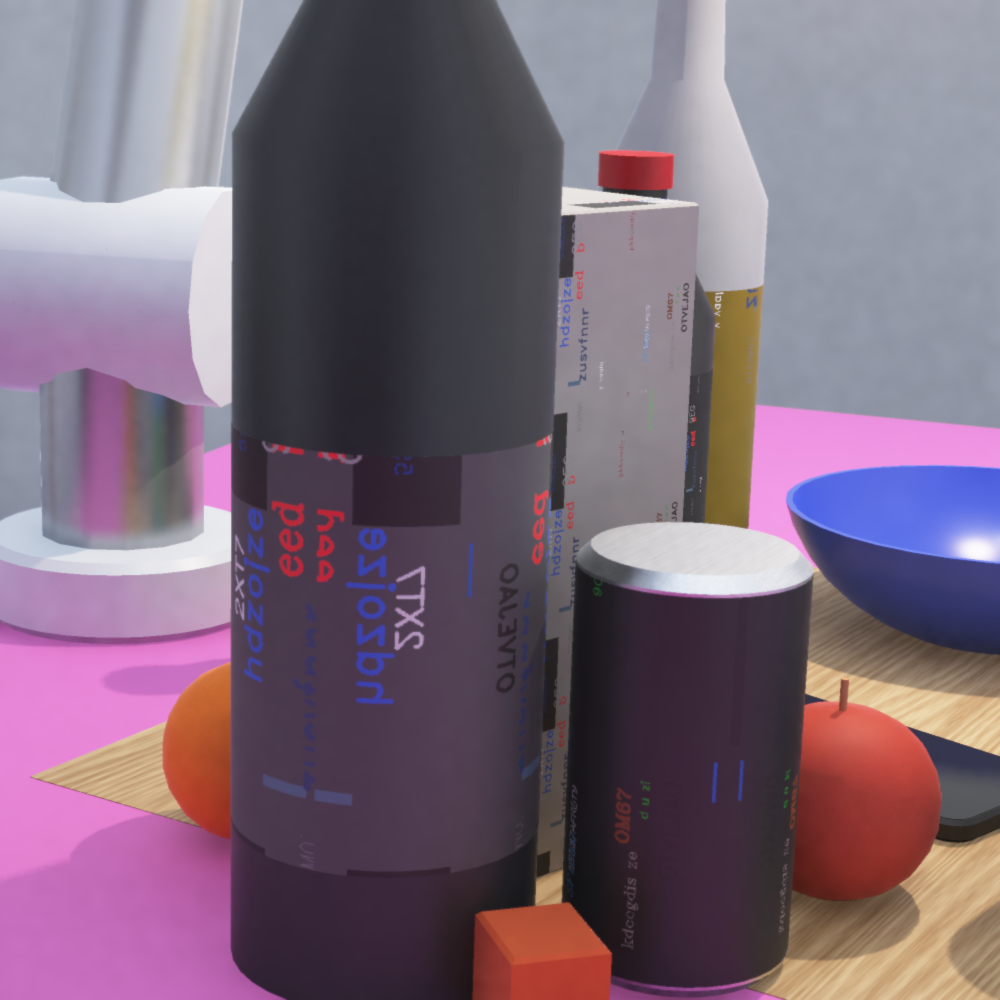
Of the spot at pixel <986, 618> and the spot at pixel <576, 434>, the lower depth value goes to the spot at pixel <576, 434>.
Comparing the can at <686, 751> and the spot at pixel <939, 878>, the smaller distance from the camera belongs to the can at <686, 751>.
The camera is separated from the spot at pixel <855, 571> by 35.2 in.
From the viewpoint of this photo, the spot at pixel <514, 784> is 22.8 in away.
